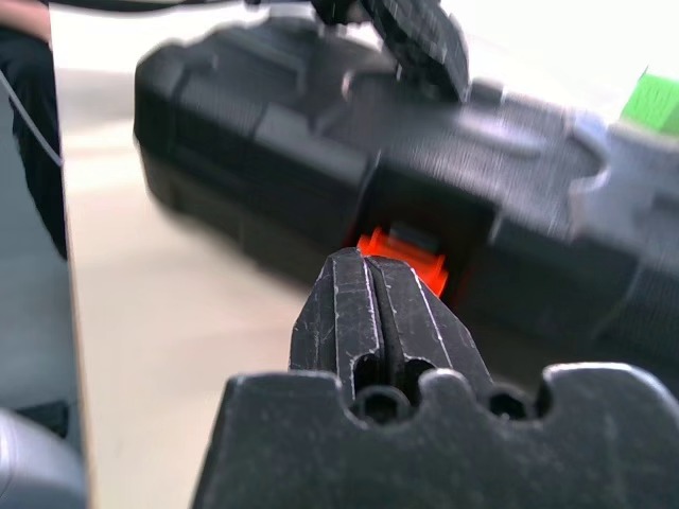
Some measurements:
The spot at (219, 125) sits 13.0 cm from the camera.
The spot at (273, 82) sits 14.4 cm from the camera.
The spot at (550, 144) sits 15.6 cm from the camera.
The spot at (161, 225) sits 16.6 cm from the camera.
